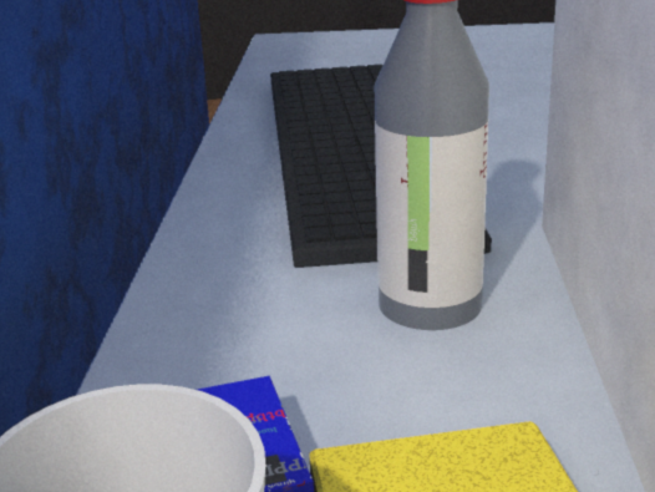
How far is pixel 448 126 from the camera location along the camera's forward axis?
1.540 ft

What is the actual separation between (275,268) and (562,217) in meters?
0.184

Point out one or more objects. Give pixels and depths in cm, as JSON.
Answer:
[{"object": "bottle", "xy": [431, 161], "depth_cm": 47.7}]

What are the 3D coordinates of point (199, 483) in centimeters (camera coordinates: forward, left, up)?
(29.8, 4.2, -7.8)

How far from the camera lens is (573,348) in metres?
0.502

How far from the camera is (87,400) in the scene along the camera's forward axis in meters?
0.289

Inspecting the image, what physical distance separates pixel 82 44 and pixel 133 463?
50.2 cm

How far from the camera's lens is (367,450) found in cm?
39.0

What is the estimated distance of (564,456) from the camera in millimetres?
423

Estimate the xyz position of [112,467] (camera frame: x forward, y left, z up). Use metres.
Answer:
(0.299, 0.071, -0.073)

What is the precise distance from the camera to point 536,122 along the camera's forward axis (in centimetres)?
83.4

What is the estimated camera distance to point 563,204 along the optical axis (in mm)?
562

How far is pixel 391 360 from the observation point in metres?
0.497

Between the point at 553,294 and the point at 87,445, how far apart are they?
339 millimetres
